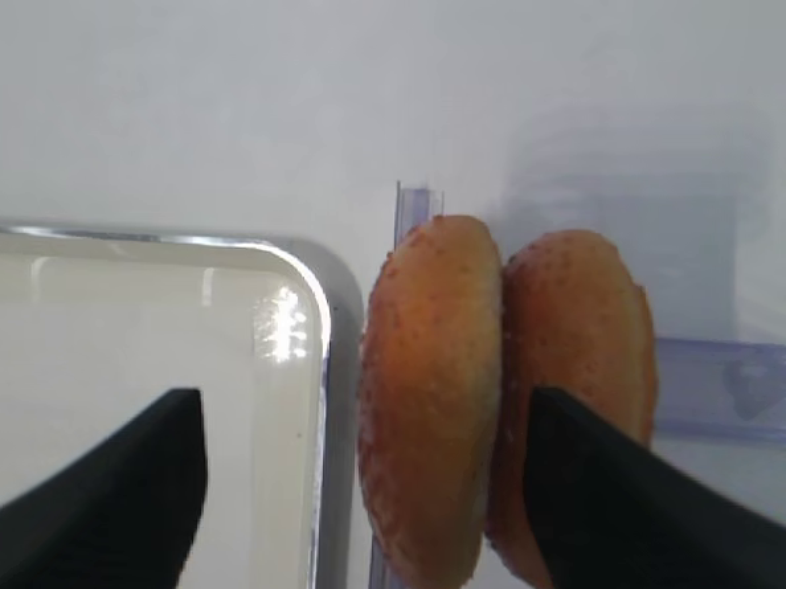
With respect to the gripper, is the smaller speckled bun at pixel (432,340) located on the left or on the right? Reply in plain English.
For the smaller speckled bun at pixel (432,340), it's right.
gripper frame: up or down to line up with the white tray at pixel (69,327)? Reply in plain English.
In the gripper's own frame, the vertical direction toward the white tray at pixel (69,327) is down.
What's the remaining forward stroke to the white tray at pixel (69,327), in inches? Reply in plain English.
That'd be 5.0 inches.
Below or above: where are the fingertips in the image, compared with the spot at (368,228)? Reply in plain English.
The fingertips appear below the spot at (368,228) in the image.
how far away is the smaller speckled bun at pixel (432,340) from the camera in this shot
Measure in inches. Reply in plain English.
The depth is 5.0 inches.
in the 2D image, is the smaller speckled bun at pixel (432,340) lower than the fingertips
No.
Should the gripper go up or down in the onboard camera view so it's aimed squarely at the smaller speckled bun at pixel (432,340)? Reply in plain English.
Shift up.
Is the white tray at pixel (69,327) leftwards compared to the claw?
Yes
